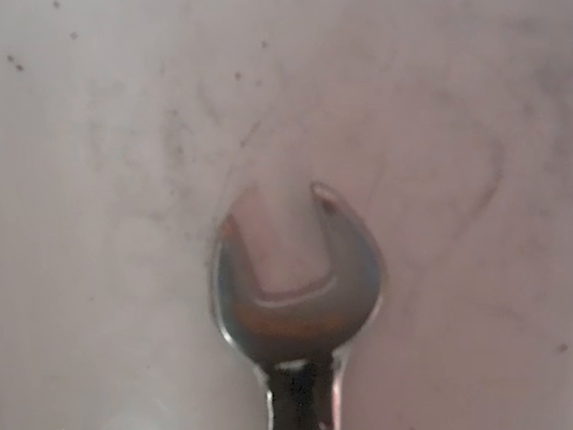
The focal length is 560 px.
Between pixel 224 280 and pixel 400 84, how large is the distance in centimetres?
4.0

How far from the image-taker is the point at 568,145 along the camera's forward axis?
8.7 cm

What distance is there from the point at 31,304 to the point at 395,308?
0.060 metres

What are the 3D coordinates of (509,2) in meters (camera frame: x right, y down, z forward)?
(0.034, -0.030, 0.084)

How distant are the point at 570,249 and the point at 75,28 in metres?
0.083

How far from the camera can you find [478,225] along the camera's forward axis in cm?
9.0

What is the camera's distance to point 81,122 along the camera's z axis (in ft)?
0.290

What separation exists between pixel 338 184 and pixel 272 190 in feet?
0.035

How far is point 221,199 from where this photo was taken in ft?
0.299

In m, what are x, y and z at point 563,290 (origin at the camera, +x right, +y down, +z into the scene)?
(0.046, 0.012, 0.091)

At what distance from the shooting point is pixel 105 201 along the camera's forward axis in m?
0.091

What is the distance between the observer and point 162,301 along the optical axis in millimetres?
94

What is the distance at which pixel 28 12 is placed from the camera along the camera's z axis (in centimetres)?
8.5

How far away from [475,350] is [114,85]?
2.79 inches

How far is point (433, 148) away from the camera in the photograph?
89mm

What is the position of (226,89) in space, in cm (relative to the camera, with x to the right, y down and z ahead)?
(-0.9, -1.8, 8.8)

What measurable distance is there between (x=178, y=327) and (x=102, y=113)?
3.4 centimetres

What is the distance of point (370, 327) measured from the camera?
0.093 metres
